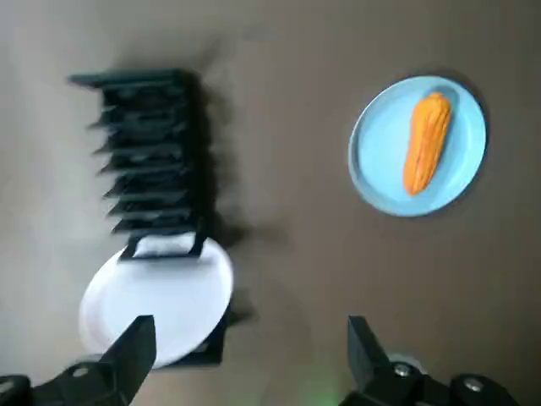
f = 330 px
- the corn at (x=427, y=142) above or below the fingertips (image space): above
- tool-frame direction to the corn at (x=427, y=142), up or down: up
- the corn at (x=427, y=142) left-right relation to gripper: right
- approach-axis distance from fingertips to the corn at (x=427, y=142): 27cm
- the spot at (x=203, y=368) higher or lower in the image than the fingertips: lower
